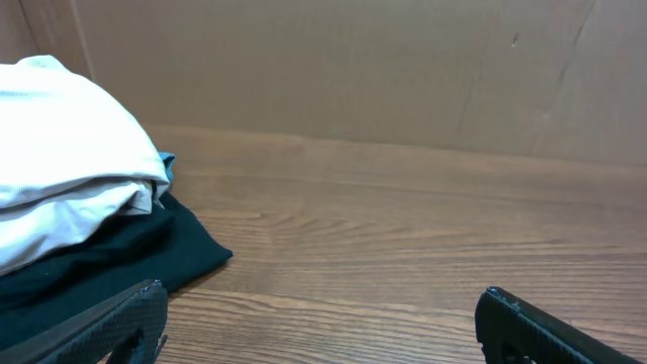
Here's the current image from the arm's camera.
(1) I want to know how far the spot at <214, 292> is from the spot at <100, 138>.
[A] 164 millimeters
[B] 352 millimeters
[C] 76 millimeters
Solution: [A]
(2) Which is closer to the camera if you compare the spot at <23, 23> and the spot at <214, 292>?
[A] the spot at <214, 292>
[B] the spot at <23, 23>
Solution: [A]
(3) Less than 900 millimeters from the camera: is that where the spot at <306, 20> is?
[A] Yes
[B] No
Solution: [A]
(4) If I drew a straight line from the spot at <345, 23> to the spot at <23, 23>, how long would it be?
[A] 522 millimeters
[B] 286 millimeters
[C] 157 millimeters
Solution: [A]
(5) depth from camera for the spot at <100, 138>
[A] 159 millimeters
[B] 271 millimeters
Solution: [B]
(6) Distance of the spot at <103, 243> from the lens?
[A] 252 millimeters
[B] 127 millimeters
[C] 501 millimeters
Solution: [A]
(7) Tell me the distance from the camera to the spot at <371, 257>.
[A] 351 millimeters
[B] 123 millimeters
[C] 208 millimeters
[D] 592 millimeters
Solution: [A]
